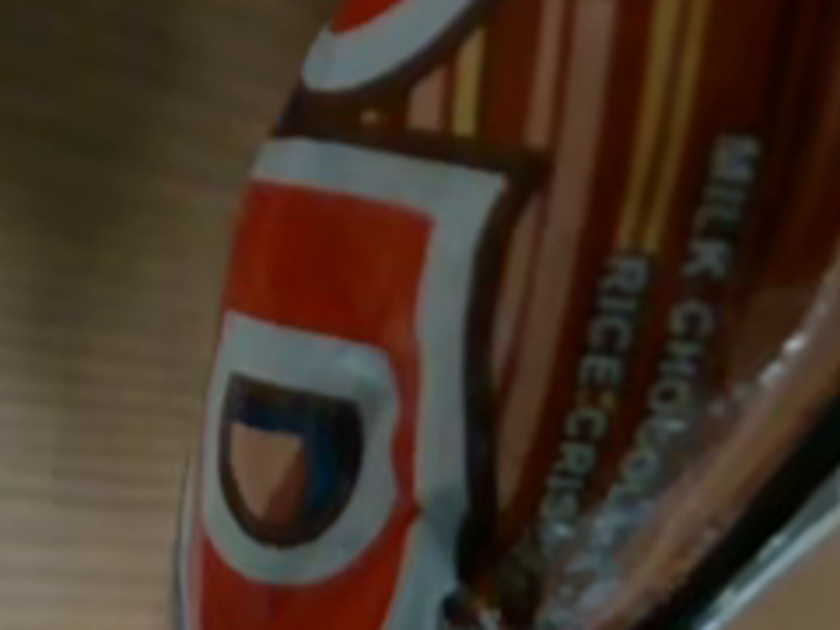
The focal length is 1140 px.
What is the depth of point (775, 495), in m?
0.061
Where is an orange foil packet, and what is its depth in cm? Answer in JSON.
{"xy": [740, 8], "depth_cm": 5.3}
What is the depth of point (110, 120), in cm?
15.8
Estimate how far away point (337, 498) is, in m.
0.063
